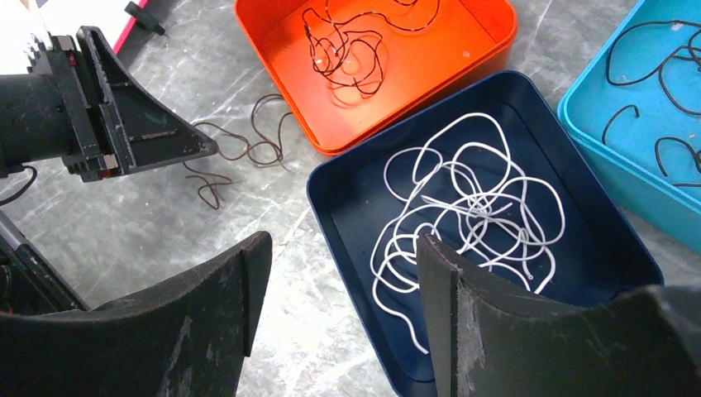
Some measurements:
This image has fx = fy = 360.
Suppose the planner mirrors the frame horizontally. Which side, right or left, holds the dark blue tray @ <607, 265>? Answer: Left.
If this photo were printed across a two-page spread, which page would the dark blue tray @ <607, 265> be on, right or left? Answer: Right.
